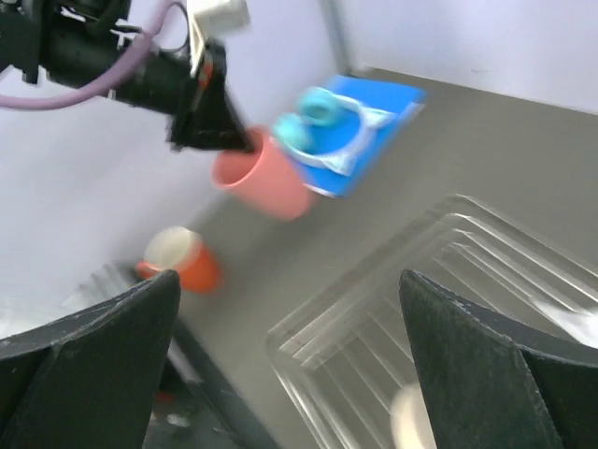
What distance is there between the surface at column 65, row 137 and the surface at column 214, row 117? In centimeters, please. It's about 42.2 centimeters.
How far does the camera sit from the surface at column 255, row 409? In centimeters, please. About 50.2 centimeters from the camera.
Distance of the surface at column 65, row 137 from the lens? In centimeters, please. Roughly 62.4 centimeters from the viewpoint.
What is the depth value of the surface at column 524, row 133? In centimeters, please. It's roughly 62.0 centimeters from the lens.
